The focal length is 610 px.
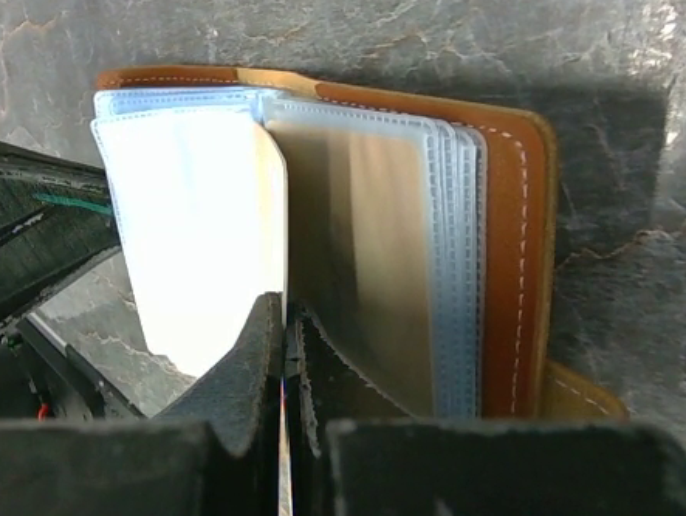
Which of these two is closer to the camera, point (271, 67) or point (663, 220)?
point (663, 220)

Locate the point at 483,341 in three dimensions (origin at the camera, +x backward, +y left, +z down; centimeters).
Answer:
(-11.9, -2.7, 1.6)

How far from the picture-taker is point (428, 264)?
119mm

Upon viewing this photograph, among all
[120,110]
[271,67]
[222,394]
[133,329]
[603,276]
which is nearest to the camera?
[222,394]

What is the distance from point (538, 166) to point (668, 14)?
28 millimetres

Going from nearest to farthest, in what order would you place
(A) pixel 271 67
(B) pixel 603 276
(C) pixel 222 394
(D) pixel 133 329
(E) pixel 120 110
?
(C) pixel 222 394 → (B) pixel 603 276 → (A) pixel 271 67 → (E) pixel 120 110 → (D) pixel 133 329

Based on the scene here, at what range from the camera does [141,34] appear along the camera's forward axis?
19.1 cm

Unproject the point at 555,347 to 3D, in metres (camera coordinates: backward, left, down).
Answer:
(-0.121, -0.041, 0.017)

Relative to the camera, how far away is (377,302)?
0.134m

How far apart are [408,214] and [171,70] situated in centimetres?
9.3

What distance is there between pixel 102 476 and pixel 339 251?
0.353 ft

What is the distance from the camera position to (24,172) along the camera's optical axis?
0.570 ft

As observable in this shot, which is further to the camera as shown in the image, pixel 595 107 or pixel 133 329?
pixel 133 329

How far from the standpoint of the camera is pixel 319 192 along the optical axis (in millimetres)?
138

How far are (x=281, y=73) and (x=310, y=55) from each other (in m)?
0.010

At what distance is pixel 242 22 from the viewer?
15.5cm

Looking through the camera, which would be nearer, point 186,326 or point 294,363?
point 294,363

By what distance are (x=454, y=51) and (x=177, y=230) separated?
10.0 cm

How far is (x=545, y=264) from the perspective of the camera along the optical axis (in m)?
0.109

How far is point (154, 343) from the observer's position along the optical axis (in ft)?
0.660

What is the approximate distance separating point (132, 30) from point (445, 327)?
0.477 feet

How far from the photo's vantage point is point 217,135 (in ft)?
0.521

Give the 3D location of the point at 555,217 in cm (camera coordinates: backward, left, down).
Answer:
(-10.6, -3.6, -0.7)
